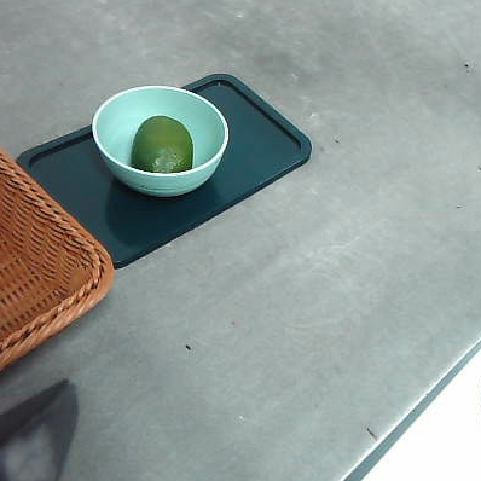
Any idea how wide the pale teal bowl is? I'd estimate 12 cm.
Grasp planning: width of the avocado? I'd estimate 5 cm.
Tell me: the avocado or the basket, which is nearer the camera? The basket sits closer.
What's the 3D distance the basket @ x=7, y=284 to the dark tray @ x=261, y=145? Roughly 29 cm in a straight line.
